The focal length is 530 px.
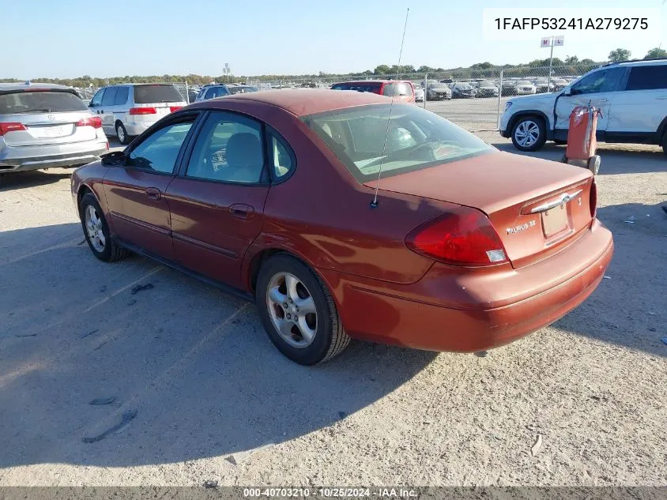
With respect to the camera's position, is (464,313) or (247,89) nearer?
(464,313)

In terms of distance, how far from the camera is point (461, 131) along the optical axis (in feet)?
13.1

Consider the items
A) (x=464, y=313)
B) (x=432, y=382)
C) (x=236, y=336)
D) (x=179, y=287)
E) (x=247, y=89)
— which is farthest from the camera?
(x=247, y=89)

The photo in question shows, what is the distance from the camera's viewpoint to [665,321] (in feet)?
12.0

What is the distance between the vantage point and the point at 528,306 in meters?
2.59

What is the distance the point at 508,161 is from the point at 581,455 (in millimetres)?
1775

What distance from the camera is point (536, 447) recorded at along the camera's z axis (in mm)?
2544

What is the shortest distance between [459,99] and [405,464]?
33240 millimetres

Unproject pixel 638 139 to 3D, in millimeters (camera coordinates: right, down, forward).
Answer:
(5998, -2179, 10379)

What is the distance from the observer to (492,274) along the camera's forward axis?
2546 millimetres

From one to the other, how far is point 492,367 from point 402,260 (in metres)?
1.14

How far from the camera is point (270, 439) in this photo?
2.71 m

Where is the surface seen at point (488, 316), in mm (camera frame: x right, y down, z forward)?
(727, 312, 2480)

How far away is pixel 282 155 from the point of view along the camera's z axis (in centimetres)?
327

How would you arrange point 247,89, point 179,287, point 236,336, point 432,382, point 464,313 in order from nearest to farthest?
point 464,313 → point 432,382 → point 236,336 → point 179,287 → point 247,89

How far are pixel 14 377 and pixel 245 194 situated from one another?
191 centimetres

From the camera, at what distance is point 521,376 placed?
313 centimetres

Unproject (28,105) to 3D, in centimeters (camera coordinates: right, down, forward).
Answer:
(-524, -248, 904)

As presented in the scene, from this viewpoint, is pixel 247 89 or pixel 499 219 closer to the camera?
pixel 499 219

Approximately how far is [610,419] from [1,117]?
9.62m

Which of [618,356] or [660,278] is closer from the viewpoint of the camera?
[618,356]

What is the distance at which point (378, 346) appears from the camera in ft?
11.6

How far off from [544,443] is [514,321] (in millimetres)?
612
